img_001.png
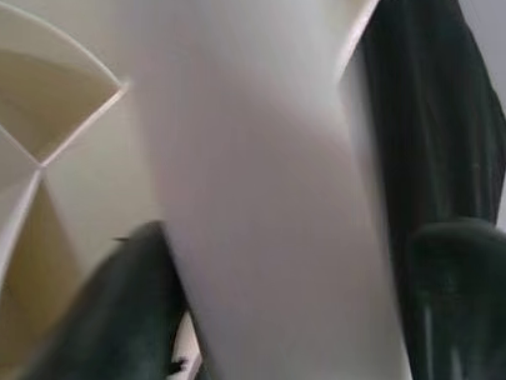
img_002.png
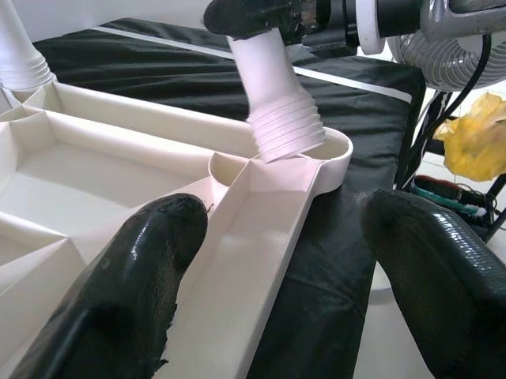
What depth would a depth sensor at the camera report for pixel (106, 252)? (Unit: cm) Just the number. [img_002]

6.6

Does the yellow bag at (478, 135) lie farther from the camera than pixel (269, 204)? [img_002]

yes

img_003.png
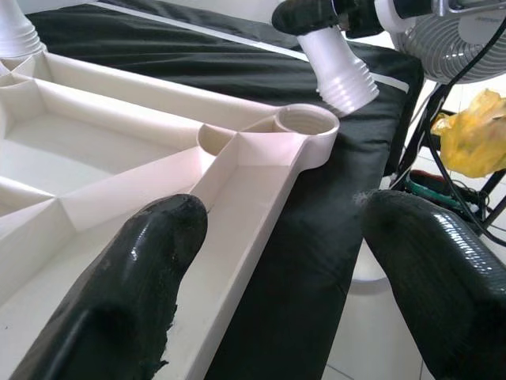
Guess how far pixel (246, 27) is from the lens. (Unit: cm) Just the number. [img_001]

7.7

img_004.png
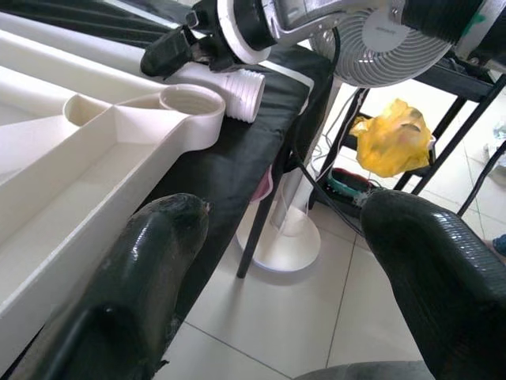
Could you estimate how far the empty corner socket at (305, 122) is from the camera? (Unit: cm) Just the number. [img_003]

33.1

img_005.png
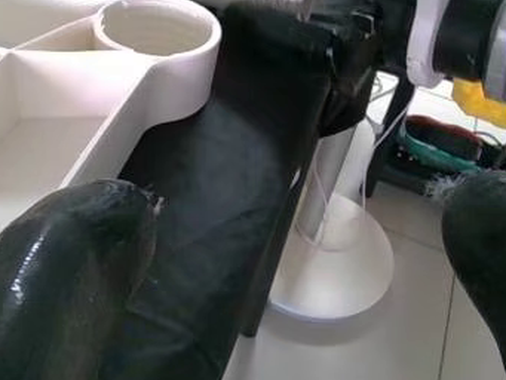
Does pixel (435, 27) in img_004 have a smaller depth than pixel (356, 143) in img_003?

yes

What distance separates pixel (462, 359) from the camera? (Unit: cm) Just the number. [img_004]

6.2

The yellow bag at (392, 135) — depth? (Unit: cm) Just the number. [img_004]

101.7

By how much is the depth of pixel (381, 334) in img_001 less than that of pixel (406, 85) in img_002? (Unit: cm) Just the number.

41.0

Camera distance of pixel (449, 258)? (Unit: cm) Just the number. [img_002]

6.3

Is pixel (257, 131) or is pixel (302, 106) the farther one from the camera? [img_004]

pixel (302, 106)

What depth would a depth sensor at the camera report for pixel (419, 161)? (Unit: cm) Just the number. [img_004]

102.8

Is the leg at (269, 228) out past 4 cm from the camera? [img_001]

yes

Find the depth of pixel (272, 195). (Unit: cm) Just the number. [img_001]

7.6

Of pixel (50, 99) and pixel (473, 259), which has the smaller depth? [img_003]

pixel (473, 259)

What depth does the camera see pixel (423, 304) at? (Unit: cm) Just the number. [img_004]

7.1

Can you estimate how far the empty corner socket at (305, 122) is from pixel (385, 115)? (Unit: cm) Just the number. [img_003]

13.0

